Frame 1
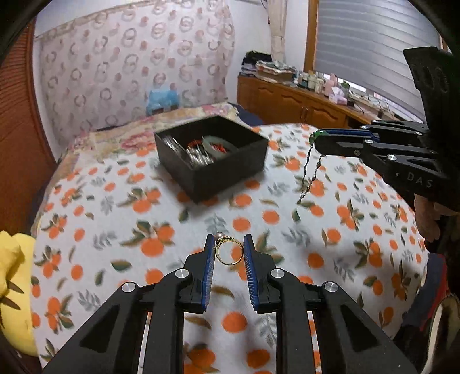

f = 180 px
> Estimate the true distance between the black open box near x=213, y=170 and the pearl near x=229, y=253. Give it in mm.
Around 94 mm.
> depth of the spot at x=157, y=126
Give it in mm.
Around 1106 mm.
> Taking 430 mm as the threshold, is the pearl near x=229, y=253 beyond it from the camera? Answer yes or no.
No.
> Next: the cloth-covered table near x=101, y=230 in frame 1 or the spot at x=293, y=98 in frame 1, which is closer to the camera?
The cloth-covered table near x=101, y=230 in frame 1.
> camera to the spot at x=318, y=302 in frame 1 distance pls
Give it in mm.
Around 63 mm.
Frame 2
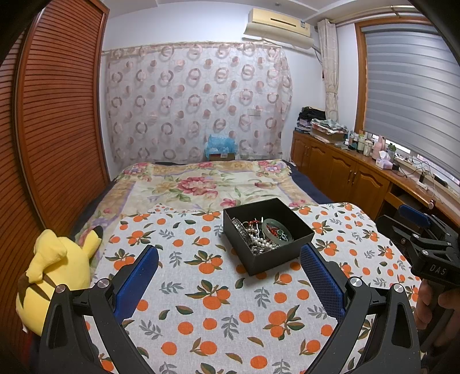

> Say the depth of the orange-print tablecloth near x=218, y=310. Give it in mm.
Around 216 mm.
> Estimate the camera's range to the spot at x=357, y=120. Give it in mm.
Around 1482 mm.
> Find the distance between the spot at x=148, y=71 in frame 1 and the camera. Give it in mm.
Around 1422 mm.
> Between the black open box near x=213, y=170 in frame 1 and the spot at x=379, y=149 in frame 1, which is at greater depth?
The black open box near x=213, y=170 in frame 1.
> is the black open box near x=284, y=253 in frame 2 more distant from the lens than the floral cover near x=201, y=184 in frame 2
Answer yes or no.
No.
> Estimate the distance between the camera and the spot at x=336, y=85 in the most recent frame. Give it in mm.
Around 1566 mm.
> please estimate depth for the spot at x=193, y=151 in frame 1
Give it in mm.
Around 272 mm.
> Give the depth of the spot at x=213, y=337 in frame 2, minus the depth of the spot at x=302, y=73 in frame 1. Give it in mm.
-1269 mm.
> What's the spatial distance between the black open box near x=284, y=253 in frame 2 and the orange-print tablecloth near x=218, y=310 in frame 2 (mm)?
Around 139 mm.
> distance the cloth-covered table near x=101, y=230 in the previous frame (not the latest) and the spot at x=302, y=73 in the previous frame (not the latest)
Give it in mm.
Around 2090 mm.
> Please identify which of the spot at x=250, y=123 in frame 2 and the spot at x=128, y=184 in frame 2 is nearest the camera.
The spot at x=128, y=184 in frame 2.
